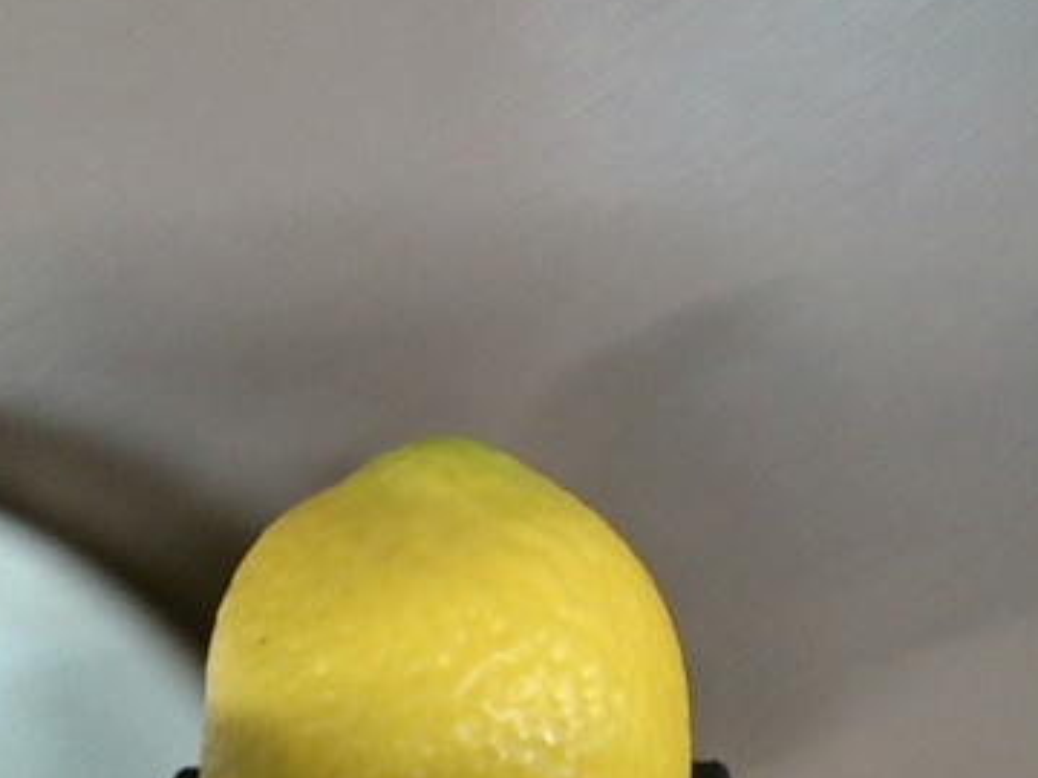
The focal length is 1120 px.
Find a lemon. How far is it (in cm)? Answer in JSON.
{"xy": [445, 776], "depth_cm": 11.9}
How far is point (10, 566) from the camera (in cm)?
21.5
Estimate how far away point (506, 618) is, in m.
0.13
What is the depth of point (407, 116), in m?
0.20
